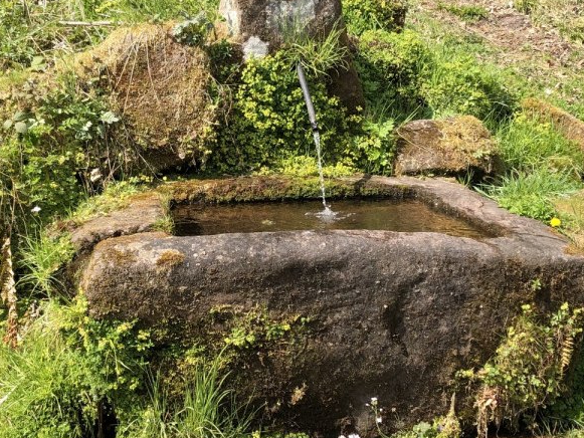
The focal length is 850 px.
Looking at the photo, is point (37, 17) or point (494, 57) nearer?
point (37, 17)

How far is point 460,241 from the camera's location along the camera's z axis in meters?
4.37

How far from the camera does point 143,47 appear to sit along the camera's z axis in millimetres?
5305

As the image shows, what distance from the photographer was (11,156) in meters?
4.84

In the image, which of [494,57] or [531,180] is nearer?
[531,180]

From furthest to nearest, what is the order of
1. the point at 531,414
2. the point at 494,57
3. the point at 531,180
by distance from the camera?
the point at 494,57 > the point at 531,180 > the point at 531,414

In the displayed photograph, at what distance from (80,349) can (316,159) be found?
224 cm

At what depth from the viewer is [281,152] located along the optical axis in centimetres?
566

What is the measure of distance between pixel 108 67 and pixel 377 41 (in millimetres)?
2476

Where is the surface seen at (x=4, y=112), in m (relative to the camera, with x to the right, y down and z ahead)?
(-1.72, -0.64, 5.01)

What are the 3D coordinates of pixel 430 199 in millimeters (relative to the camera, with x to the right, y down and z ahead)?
(838, -121, 5226)

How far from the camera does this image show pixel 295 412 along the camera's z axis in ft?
14.1

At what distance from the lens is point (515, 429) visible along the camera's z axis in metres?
4.65

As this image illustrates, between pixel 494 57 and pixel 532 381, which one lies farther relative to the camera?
pixel 494 57

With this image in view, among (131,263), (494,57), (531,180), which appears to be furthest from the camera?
(494,57)

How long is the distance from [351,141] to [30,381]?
2738 mm

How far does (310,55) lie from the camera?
5658 mm

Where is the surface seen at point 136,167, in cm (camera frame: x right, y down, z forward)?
(-96, -32, 519)

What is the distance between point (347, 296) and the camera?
165 inches

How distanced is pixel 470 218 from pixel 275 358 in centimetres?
149

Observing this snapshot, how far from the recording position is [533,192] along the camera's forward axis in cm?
555

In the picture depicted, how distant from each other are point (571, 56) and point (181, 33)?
467 cm

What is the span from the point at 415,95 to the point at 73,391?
3748 mm
